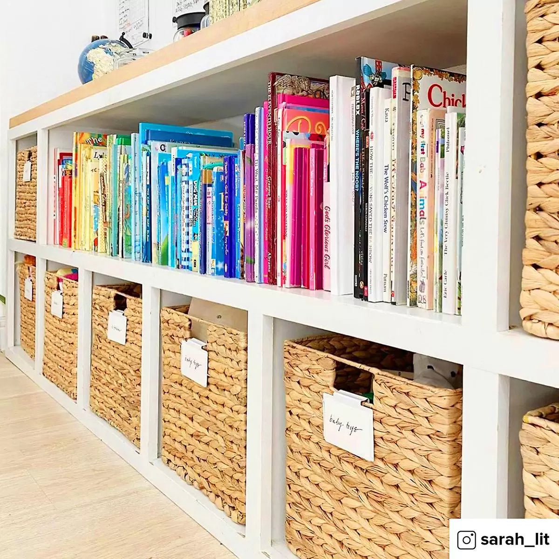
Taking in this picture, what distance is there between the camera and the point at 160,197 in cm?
139

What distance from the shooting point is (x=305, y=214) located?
990mm

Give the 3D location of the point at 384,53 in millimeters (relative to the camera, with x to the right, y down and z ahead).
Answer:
(168, -362, 1008)

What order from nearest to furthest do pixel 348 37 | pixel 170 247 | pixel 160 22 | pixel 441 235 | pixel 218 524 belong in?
1. pixel 441 235
2. pixel 348 37
3. pixel 218 524
4. pixel 170 247
5. pixel 160 22

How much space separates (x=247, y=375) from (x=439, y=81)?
1.75ft

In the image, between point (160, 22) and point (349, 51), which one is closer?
point (349, 51)

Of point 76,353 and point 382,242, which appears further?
point 76,353

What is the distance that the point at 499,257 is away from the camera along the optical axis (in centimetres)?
64

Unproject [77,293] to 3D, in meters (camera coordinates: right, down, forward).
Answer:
(-0.55, 0.04, 1.73)

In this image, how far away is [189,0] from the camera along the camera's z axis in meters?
2.11

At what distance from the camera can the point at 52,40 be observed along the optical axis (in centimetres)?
255

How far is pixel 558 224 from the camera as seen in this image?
1.98 feet

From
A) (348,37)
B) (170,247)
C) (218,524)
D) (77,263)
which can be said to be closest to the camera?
(348,37)

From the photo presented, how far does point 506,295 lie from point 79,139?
4.82 feet

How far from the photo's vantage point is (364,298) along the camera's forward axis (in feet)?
2.87

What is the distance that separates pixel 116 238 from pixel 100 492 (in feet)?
2.12

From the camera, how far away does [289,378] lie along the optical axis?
3.16ft

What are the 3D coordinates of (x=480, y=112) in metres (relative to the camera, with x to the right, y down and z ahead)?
(0.21, -0.17, 0.65)

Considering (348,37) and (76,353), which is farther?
(76,353)

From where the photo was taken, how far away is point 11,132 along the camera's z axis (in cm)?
231

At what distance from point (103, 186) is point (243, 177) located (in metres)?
0.71

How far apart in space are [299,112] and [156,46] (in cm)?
153

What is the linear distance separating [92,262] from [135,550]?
0.79 m
